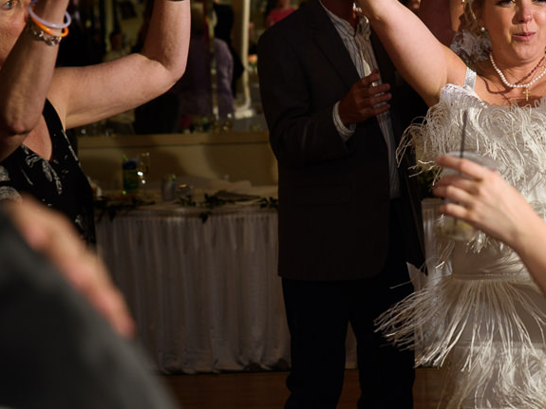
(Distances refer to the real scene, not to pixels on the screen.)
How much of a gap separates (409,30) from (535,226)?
93 centimetres

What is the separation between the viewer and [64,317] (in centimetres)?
49

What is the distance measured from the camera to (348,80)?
3.10 meters

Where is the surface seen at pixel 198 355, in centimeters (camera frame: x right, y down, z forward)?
(-40, 81, 539)

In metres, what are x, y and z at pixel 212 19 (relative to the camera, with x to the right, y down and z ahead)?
(-0.43, -1.32, 7.10)

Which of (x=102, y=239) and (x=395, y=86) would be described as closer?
(x=395, y=86)

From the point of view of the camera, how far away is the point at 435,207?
499cm

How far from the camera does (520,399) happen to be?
86.6 inches

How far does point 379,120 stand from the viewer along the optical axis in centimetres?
307

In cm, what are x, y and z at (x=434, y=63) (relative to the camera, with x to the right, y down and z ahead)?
(38, -33, 227)

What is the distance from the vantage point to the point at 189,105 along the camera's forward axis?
7079 mm

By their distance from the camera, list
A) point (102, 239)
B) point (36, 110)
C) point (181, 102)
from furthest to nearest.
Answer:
point (181, 102), point (102, 239), point (36, 110)

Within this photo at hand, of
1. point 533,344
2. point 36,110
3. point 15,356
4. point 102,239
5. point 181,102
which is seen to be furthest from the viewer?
point 181,102

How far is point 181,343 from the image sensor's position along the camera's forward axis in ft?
17.6

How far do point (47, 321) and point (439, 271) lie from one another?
6.71 feet

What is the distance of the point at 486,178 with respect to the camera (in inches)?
54.7

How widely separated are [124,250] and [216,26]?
235cm

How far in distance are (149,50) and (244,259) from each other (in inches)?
117

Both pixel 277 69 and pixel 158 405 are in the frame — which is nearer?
pixel 158 405

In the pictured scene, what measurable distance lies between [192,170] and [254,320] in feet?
6.65

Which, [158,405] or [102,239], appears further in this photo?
[102,239]

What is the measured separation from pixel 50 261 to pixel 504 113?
6.05ft

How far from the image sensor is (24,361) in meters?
0.46
